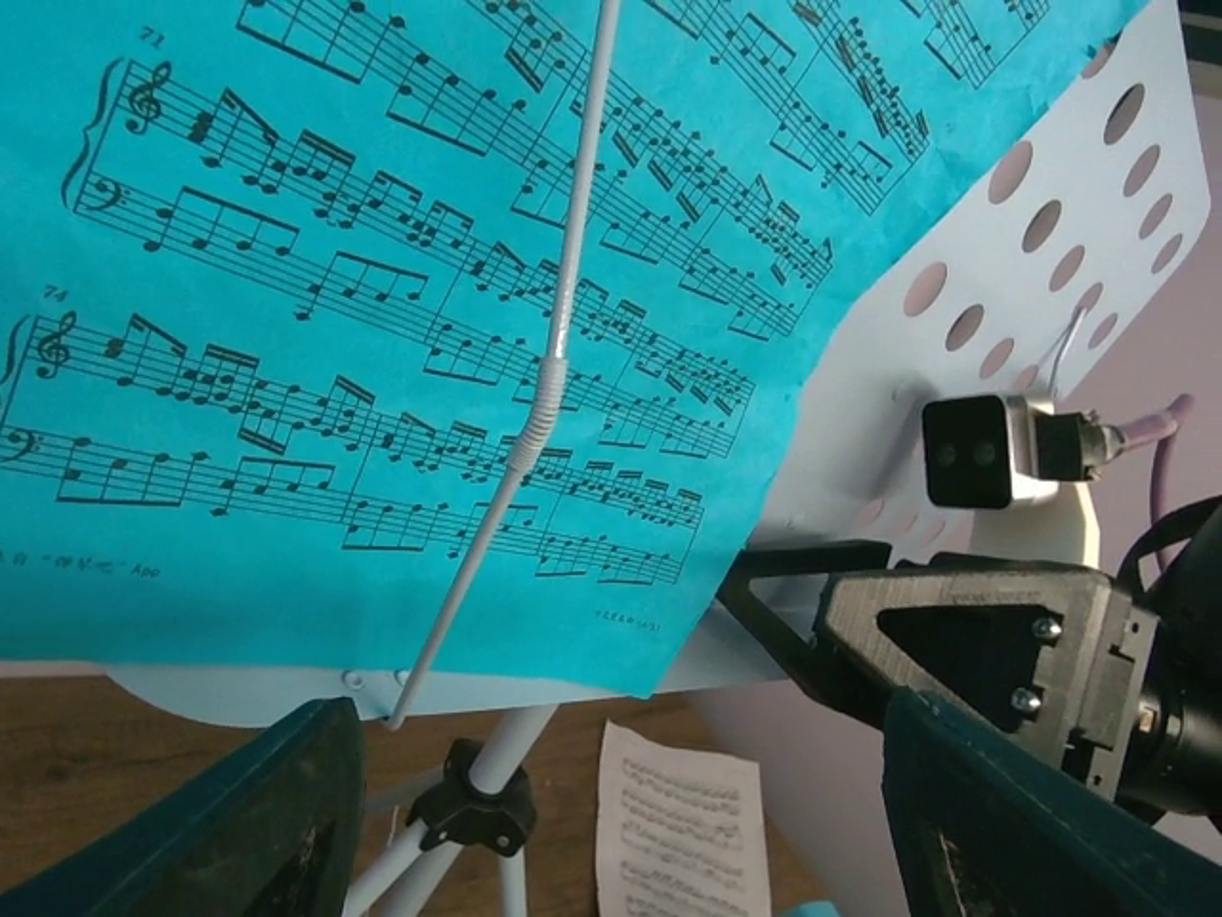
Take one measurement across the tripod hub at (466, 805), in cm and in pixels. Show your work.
Real size ~ 5.3 cm
Endpoints: (432, 787), (528, 839)
Size in the image = sqrt((528 - 432)**2 + (839 - 787)**2) = 109 px
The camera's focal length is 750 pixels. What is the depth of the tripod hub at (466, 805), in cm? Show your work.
Distance from the camera = focal length * real size / size in the image = 750 * 5.3 / 109 = 36.5 cm
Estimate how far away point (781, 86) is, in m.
0.165
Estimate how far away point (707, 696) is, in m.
1.107
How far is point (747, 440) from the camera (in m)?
0.223
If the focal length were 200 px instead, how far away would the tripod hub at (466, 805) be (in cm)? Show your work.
Distance from the camera = focal length * real size / size in the image = 200 * 5.3 / 109 = 9.7 cm
